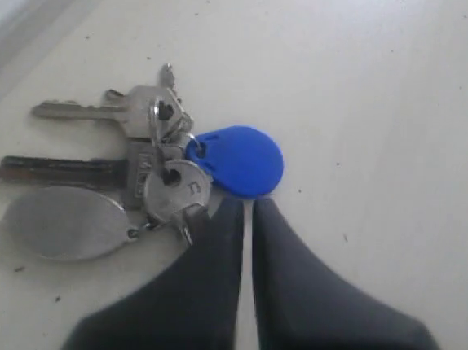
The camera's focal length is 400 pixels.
For the blue teardrop fob, is its width over 7 centimeters? Return JSON. -> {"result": false}
What is the direct line distance between the blue teardrop fob near [239, 162] and the pale tabletop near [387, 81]? Measure in centimetres. Roughly is fine. Return JSON. -> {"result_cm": 9}
I'd like to know the distance between the grey metal keys near [158, 177] and the oval metal tag near [65, 221]. Measure in centimetres. Roughly is fine. Return JSON. -> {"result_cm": 3}
